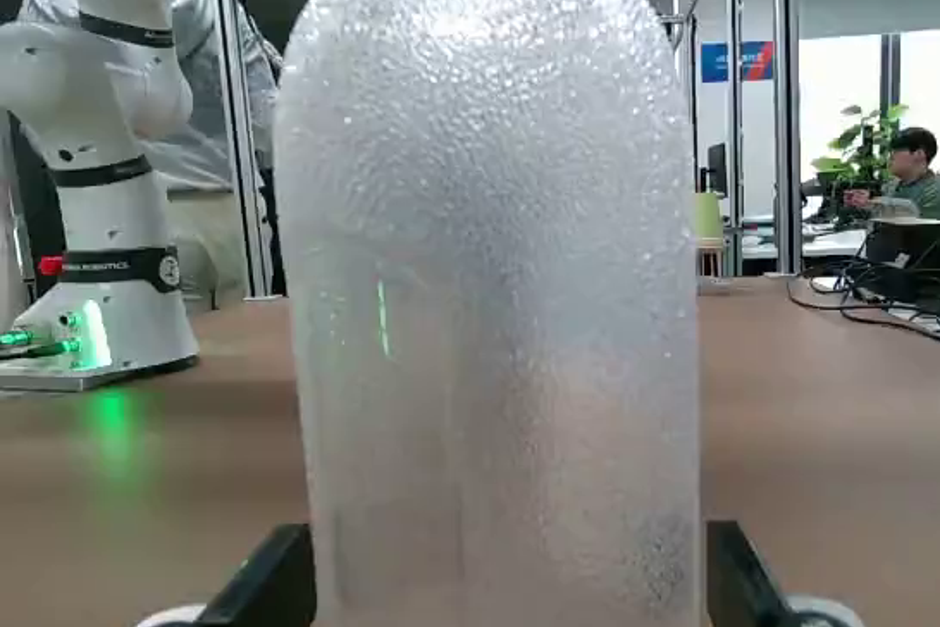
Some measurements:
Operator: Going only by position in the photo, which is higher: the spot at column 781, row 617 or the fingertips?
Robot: The fingertips
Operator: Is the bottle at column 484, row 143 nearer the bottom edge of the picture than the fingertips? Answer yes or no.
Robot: No
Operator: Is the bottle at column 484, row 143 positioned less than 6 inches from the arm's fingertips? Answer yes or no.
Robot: Yes
